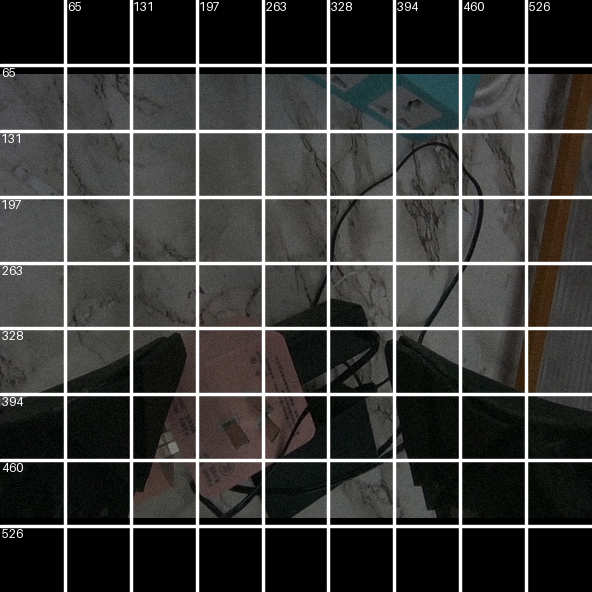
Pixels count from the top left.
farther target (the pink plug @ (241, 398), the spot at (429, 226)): spot at (429, 226)
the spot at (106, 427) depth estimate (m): 0.092
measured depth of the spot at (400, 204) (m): 0.251
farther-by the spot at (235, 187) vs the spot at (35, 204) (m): 0.036
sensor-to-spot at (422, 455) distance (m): 0.111
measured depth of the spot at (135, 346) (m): 0.196
